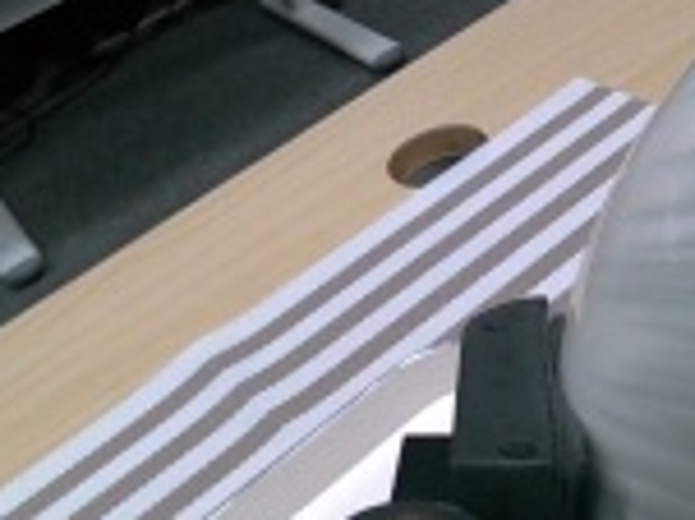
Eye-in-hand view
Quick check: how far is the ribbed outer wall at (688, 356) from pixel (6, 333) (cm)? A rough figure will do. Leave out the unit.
45
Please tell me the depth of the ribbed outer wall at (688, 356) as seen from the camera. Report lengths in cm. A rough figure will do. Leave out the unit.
7
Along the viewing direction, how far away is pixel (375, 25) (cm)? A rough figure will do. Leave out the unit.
214
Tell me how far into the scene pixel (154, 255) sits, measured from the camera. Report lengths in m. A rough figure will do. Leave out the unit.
0.50
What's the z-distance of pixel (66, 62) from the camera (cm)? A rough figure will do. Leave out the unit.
228
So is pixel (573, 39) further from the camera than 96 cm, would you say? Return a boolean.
False
